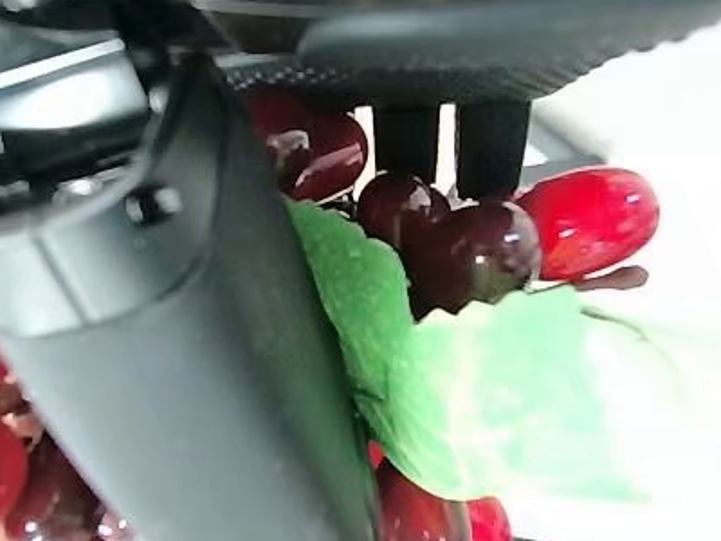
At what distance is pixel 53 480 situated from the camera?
3.52 inches

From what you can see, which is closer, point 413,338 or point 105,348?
point 105,348

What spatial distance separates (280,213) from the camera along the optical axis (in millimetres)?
68

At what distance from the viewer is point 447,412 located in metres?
0.079

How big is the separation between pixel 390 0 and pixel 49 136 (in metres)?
0.035

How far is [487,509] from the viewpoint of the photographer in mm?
116

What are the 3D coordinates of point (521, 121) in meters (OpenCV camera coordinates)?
(0.038, -0.036, 0.134)

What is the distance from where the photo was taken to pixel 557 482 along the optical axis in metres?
0.077

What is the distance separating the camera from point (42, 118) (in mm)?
52

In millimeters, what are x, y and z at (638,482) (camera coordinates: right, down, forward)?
(38, 29, 77)

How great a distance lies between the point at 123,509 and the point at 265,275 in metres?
0.034

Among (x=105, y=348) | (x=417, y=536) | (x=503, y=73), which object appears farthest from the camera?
(x=417, y=536)

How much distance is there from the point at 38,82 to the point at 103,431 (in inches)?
1.40

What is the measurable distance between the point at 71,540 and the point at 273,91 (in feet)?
0.283

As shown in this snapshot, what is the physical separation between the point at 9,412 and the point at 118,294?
0.194 feet

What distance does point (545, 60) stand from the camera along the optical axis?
0.220ft

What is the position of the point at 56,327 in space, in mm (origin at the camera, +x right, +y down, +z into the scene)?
(-28, 5, 49)

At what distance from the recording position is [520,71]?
7.4cm

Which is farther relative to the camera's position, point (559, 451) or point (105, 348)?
point (559, 451)

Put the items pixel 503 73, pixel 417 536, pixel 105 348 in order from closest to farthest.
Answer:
pixel 105 348 → pixel 503 73 → pixel 417 536

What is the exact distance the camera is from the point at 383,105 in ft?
0.359

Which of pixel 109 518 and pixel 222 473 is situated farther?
pixel 109 518

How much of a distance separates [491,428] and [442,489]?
0.014 meters
